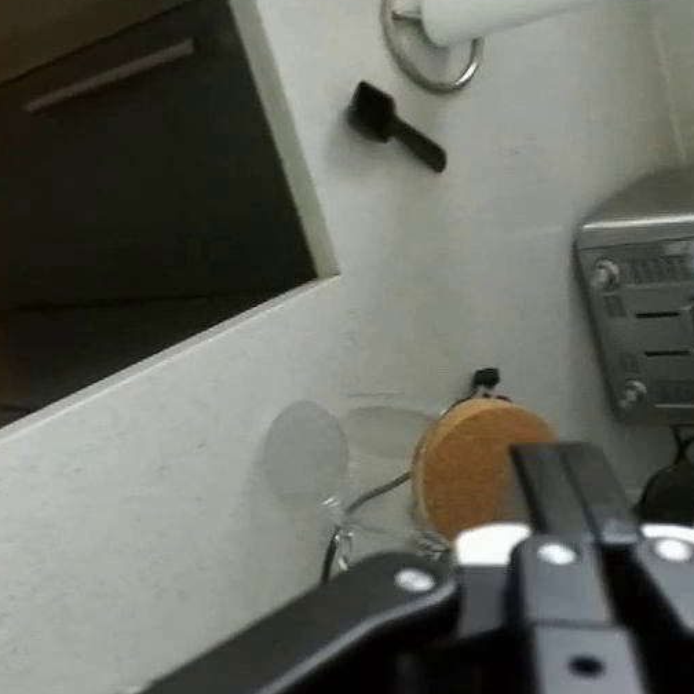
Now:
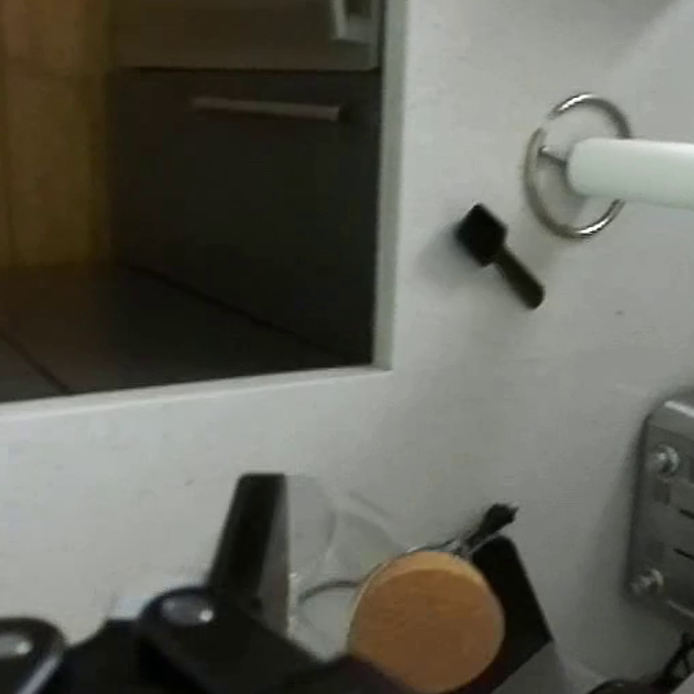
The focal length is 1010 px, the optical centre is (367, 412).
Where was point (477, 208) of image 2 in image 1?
[360, 86]
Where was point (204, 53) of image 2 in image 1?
[17, 59]
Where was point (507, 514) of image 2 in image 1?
[491, 376]
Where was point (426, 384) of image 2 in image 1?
[376, 276]
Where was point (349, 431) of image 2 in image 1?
[324, 344]
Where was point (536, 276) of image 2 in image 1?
[432, 138]
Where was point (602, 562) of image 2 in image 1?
[583, 392]
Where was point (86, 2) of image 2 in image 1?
out of view
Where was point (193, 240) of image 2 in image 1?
[75, 251]
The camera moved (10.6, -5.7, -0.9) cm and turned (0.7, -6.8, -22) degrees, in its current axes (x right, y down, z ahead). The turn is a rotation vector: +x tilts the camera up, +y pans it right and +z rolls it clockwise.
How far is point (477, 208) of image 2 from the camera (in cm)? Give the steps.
In image 1: (360, 86)
Lens distortion: small
With the camera's turn undone = (360, 86) rotated by (-0.7, 6.8, 22) degrees = (599, 139)
Disparity in x = 599 - 477 = 122 px
Pixels from centre = 599 - 367 = 232 px
Depth = (focal length · move right - pixels from centre · move ahead) / disparity = (1010 · 10.6 - 232 · (-0.9)) / 122 = (10706 - (-208.8)) / 122 = 10914.8 / 122 = 89.5 cm
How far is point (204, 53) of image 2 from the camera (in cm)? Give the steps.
In image 1: (17, 59)
Lens distortion: small
With the camera's turn undone = (17, 59) rotated by (-0.7, 6.8, 22) degrees = (294, 1)
Disparity in x = 294 - 204 = 90 px
Pixels from centre = 294 - 367 = -73 px
Depth = (focal length · move right - pixels from centre · move ahead) / disparity = (1010 · 10.6 - (-73) · (-0.9)) / 90 = (10706 - 65.7) / 90 = 10640.3 / 90 = 118.2 cm
